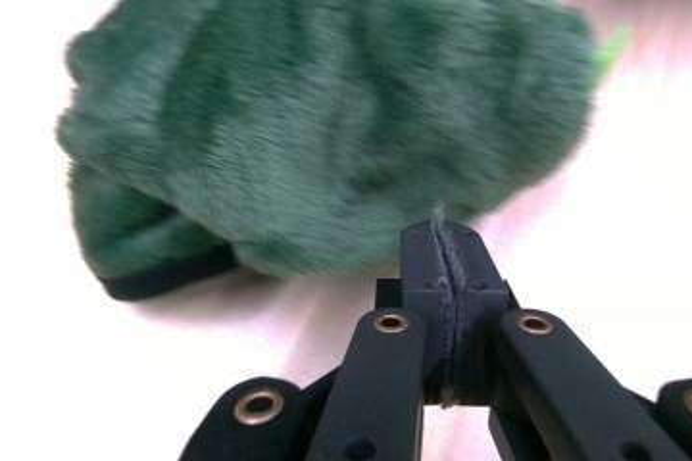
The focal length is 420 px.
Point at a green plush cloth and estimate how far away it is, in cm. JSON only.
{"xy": [275, 125], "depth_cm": 11.3}
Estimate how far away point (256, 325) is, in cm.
13.6
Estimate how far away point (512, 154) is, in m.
0.123
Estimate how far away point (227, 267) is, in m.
0.136
